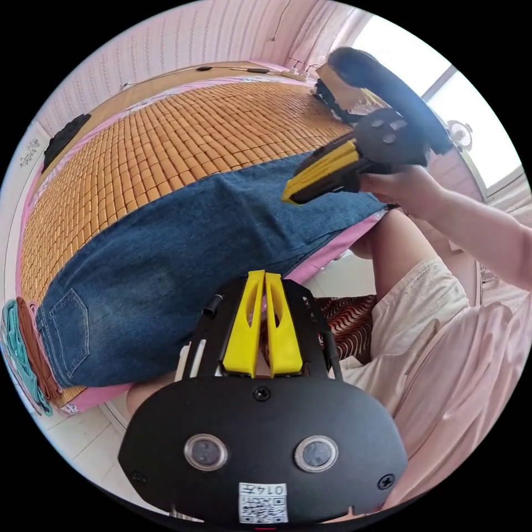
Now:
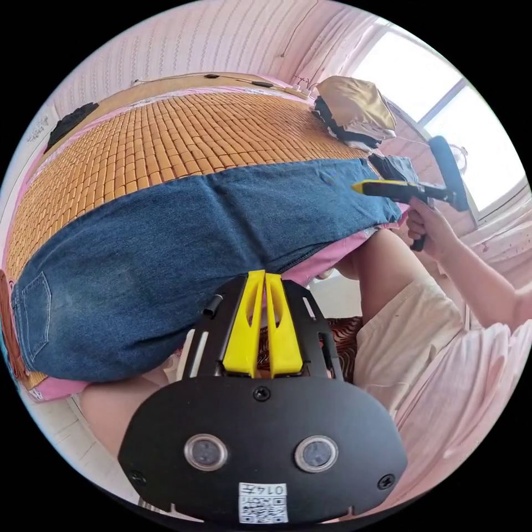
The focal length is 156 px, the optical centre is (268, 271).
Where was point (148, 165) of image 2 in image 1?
[165, 170]
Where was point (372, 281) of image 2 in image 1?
[384, 262]
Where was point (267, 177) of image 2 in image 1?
[282, 172]
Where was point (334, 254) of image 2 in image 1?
[348, 239]
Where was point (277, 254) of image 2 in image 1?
[299, 244]
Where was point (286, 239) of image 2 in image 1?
[306, 230]
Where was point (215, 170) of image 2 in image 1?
[233, 169]
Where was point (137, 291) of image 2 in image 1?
[179, 290]
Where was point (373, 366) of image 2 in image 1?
[387, 338]
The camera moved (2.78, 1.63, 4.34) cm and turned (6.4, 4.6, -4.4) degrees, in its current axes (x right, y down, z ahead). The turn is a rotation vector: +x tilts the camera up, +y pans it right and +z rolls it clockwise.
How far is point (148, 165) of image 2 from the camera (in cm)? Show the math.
Match in image 1: (165, 170)
Lens distortion: too large to triangulate
Depth by eye ≈ 28.6 cm
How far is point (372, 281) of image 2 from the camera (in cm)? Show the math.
Match in image 1: (384, 262)
Lens distortion: too large to triangulate
Depth by eye ≈ 40.1 cm
